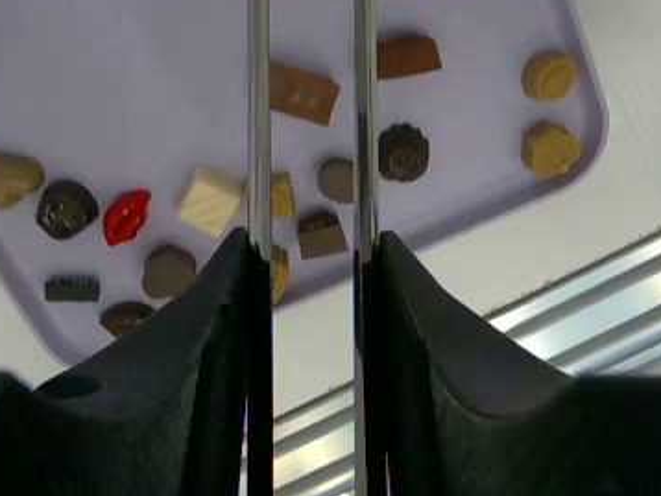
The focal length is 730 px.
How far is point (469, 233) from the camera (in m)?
0.379
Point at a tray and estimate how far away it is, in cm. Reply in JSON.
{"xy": [72, 37], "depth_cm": 33.3}
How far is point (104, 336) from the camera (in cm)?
38.2
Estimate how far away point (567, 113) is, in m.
0.359
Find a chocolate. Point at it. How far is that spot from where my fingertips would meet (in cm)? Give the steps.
Where the fingertips would meet: at (313, 249), depth ≈ 14.9 cm
Chocolate: at (405, 152), depth ≈ 34.4 cm
Ahead = object depth − fingertip depth = 34.4 − 14.9 = 19.5 cm
Right of the fingertips ≈ 3.9 cm
Down from the fingertips ≈ -2.2 cm
Distance = √(ahead² + right² + down²) = √(19.5² + 3.9² + (-2.2)²) = 20.0 cm
